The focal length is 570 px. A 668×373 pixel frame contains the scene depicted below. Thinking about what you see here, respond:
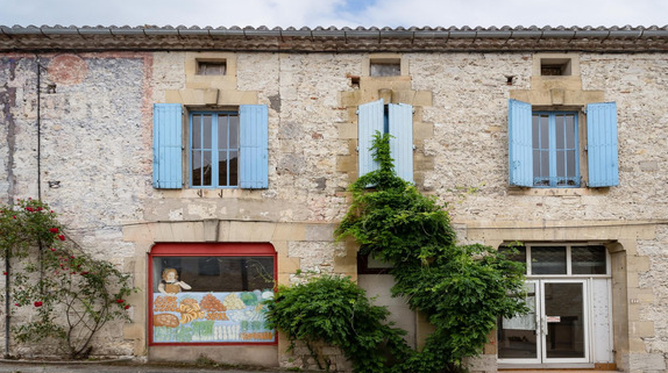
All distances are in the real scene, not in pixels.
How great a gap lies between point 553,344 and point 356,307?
3551mm

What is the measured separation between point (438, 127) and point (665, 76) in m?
3.84

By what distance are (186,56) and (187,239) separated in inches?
116

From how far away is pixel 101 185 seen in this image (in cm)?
924

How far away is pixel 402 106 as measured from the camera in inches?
362

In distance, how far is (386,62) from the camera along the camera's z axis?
375 inches

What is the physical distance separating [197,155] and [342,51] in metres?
2.91

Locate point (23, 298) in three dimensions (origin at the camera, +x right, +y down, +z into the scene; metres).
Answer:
(-4.69, 1.70, 8.92)

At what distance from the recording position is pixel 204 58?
9494mm

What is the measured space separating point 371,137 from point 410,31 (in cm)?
178

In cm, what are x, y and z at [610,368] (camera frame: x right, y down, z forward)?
(451, 298, 907)

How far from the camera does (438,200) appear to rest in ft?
29.9

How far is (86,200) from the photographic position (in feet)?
30.3

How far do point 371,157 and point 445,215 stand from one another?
57.9 inches

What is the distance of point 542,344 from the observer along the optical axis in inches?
365

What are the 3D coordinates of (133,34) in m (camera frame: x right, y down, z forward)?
(-3.13, -2.38, 9.24)

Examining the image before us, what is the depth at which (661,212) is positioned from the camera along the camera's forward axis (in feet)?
29.5

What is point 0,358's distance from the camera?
8998 millimetres
